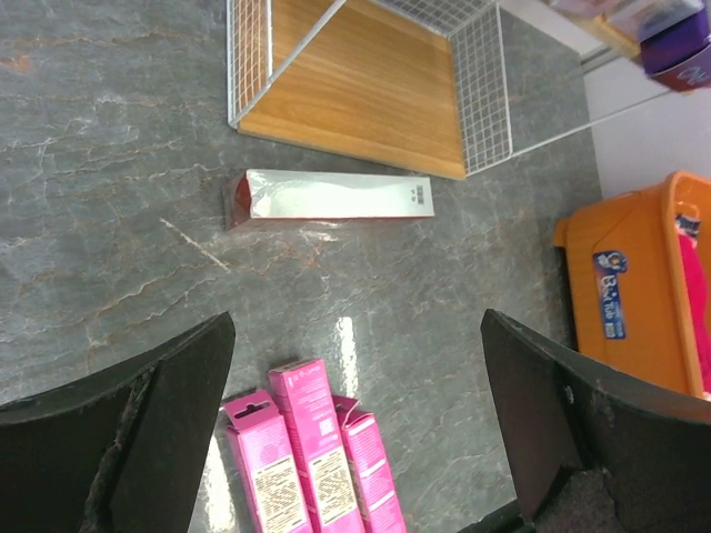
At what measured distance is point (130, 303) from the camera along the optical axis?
0.315 m

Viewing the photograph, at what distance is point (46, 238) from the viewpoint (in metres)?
0.290

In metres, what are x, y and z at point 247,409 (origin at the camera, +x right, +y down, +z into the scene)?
(-0.089, 0.110, 0.337)

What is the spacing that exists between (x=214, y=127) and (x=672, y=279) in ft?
1.763

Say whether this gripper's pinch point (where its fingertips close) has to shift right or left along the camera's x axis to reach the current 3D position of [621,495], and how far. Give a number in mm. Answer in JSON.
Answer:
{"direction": "right", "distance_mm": 44}

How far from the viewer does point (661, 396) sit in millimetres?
76

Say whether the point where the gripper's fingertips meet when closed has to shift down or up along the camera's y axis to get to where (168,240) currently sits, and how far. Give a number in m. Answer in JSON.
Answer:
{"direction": "up", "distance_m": 0.040}

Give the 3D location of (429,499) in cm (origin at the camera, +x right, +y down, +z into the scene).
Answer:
(7.1, 24.3, 45.4)

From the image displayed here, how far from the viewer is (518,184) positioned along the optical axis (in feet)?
2.074

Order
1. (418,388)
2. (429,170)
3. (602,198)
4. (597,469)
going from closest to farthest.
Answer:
(597,469)
(418,388)
(429,170)
(602,198)

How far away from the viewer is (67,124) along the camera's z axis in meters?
0.306

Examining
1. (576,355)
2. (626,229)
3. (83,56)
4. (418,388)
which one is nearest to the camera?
(576,355)

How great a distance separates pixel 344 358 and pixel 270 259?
118mm

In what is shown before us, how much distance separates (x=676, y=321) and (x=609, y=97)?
1.657ft

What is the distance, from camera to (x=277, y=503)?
1.065ft

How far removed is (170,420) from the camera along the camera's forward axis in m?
0.100

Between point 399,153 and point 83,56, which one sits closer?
point 83,56

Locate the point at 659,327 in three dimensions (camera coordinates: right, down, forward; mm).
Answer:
(368, 73, 532)

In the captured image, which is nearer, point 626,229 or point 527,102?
point 626,229

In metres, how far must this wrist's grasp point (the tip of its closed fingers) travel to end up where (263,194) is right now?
0.203

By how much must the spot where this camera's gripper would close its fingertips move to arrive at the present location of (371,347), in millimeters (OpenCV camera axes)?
(11, 60, 287)

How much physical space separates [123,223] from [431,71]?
1.300ft

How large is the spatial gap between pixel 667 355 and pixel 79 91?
660mm

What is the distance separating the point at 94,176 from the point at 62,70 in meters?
0.079

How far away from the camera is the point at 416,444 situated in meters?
0.453

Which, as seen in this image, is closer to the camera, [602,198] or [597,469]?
[597,469]

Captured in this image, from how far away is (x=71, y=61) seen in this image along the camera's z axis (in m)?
0.313
